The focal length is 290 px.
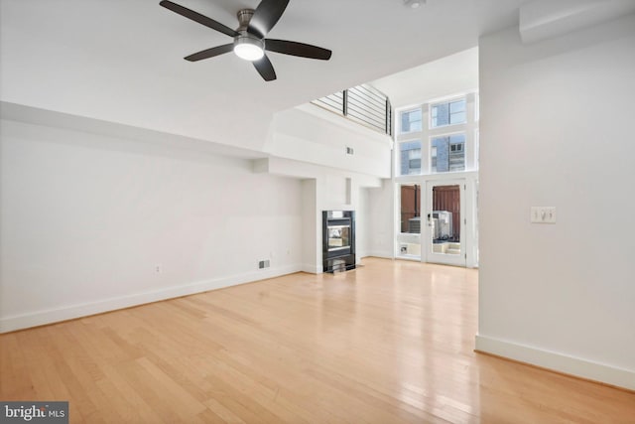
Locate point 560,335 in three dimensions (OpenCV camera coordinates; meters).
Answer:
(1.87, 0.95, 2.23)

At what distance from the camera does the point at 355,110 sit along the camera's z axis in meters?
6.54

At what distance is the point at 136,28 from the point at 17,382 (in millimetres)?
2932

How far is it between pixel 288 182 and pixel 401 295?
10.0ft

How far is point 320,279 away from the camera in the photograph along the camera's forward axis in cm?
540

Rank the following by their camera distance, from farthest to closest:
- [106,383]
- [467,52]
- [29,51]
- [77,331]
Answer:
[467,52] > [77,331] > [29,51] > [106,383]

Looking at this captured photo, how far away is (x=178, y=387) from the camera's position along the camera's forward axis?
207 cm

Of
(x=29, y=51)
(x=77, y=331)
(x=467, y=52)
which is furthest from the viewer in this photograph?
(x=467, y=52)

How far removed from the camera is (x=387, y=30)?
2432 mm

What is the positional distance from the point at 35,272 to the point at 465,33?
16.4 feet

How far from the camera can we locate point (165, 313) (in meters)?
3.63

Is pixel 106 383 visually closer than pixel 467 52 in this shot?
Yes

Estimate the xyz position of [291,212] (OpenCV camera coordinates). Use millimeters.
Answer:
(-545, 21, 6000)

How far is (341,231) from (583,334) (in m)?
4.51

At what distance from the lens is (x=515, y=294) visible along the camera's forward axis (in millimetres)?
2414

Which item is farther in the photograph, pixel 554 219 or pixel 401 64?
pixel 401 64

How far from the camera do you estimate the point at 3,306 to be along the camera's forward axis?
3051 millimetres

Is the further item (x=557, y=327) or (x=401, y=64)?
(x=401, y=64)

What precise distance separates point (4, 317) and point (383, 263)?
20.6 feet

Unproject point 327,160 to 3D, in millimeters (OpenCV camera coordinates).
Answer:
(203, -1007, 5652)

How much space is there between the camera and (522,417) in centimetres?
172

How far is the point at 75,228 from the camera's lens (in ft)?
11.4

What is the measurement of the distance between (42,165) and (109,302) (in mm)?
1793
